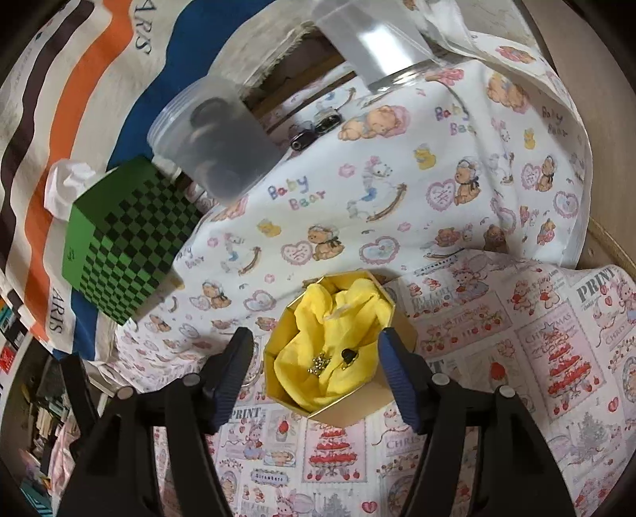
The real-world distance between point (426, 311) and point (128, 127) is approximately 0.382 m.
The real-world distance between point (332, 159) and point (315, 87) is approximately 0.132 m.
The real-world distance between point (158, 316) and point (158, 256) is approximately 0.113 m.
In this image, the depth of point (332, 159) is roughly 0.150 m.
